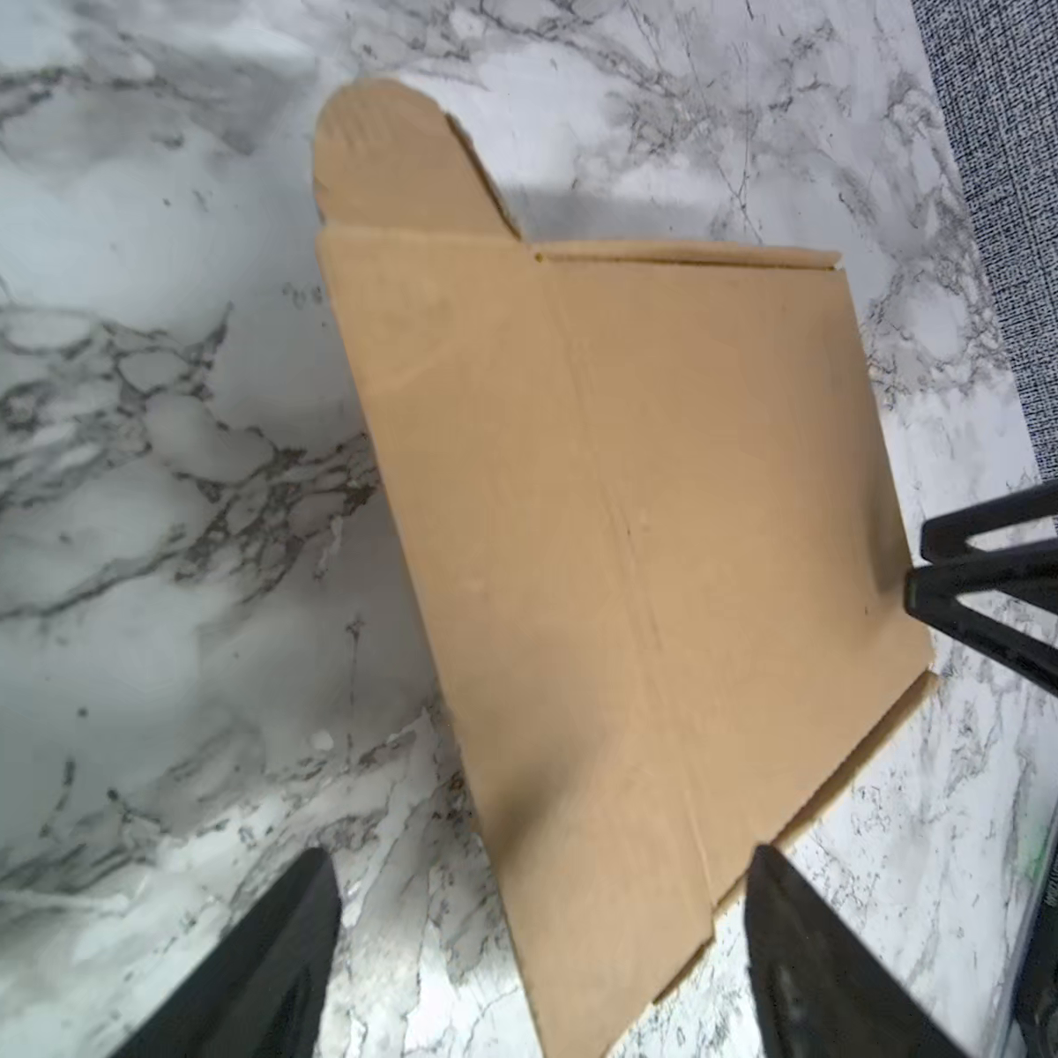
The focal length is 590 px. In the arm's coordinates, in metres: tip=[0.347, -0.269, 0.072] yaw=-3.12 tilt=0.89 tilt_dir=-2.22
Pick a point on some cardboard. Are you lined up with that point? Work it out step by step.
Cardboard: at (621, 406)
Spot straight below the gripper: (508, 862)
Gap right in the picture: about 0.030 m
Gap up in the picture: about 0.083 m
Picture right, in the arm's axes = (cos(yaw), sin(yaw)) = (cos(-3.12), sin(-3.12)) = (-1.000, -0.022)
Picture up, in the arm's axes = (-sin(yaw), cos(yaw)) = (0.022, -1.000)
Move = gap right * picture right + gap up * picture up = 0.030 * (-1.000, -0.022) + 0.083 * (0.022, -1.000) = (-0.028, -0.084) m
Target = tip + move = (0.347, -0.269) + (-0.028, -0.084) = (0.319, -0.353) m
Distance to move = sqrt((-0.028)^2 + (-0.084)^2) = 0.089 m
Lined up (within 0.02 m)? 0.089 >= 0.02, so no
